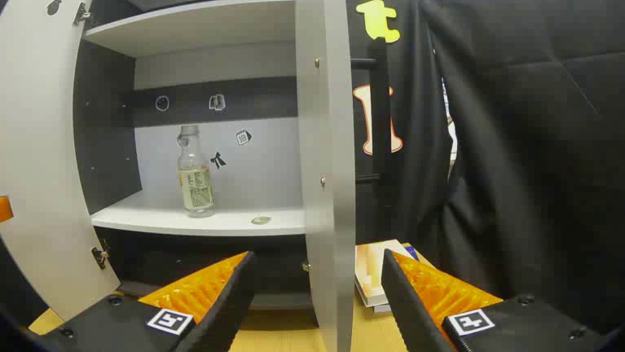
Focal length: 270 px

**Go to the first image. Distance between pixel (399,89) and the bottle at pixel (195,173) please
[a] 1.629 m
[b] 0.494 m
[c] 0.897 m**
c

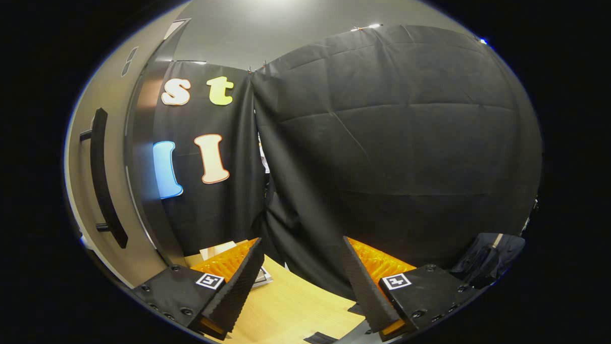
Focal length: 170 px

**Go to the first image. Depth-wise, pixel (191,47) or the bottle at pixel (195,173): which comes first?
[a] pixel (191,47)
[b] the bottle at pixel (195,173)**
b

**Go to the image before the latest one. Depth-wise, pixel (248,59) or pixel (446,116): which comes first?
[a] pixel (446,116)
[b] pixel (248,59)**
b

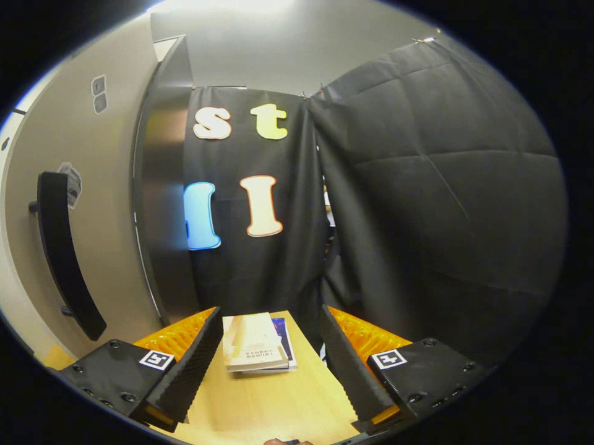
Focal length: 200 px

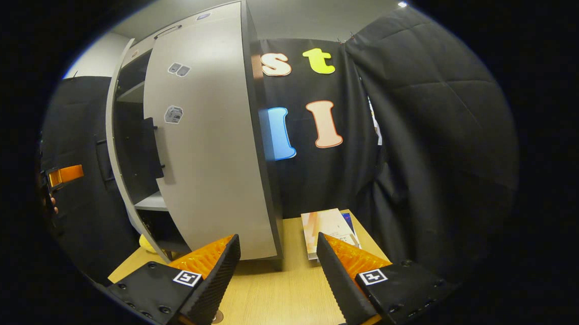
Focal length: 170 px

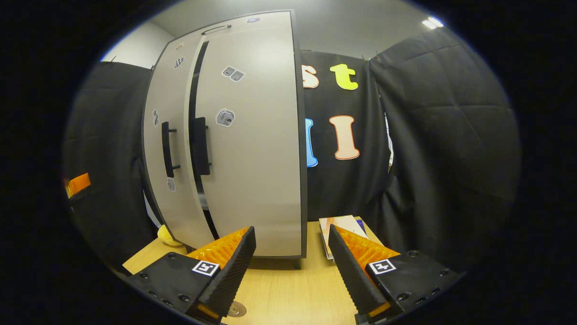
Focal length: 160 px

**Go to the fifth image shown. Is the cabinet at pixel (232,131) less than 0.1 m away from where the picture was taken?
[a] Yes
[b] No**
b

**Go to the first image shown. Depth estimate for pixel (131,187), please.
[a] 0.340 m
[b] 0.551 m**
b

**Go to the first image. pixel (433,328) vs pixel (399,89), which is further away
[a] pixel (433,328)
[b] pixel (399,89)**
b

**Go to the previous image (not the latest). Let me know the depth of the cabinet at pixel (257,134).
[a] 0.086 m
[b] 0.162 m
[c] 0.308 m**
c

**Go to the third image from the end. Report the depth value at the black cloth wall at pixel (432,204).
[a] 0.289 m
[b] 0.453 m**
b

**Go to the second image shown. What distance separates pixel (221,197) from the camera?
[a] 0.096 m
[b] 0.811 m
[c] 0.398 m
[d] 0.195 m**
b

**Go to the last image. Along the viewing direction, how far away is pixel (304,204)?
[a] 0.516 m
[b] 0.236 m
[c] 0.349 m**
c

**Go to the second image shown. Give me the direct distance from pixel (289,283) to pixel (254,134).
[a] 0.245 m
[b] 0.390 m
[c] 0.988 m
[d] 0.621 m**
c

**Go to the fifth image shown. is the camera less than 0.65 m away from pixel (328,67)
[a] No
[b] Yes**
a

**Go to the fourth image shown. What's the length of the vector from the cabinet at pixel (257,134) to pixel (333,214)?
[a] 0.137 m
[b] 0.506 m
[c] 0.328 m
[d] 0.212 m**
b

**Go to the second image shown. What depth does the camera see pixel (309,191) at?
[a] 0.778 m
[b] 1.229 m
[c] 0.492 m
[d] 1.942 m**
a

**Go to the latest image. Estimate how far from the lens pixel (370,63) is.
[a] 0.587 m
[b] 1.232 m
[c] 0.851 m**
c

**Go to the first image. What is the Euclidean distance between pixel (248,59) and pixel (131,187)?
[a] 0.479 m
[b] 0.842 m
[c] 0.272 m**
a

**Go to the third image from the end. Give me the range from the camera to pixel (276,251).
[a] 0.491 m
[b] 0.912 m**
b

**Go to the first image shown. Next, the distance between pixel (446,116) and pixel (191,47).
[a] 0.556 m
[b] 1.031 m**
b

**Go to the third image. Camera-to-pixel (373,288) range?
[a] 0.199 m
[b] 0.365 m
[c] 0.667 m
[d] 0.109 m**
c

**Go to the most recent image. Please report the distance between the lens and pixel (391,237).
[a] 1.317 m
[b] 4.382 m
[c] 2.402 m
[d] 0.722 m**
d

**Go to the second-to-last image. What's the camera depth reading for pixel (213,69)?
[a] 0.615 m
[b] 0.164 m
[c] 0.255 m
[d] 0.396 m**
c

